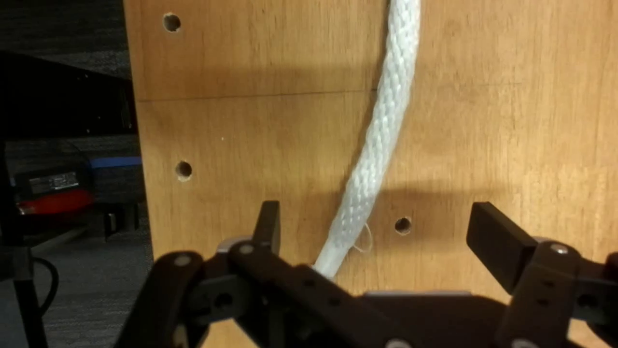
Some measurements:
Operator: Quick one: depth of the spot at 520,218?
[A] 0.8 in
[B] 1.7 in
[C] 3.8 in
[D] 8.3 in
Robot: D
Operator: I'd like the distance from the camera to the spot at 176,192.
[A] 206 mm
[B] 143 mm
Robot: A
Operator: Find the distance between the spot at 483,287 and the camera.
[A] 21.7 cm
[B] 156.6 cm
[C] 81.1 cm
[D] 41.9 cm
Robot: A
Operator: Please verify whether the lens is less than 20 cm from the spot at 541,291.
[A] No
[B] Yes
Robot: B
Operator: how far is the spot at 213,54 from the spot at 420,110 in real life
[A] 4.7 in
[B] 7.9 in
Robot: A
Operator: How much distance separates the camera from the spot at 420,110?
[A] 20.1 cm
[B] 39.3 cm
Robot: A
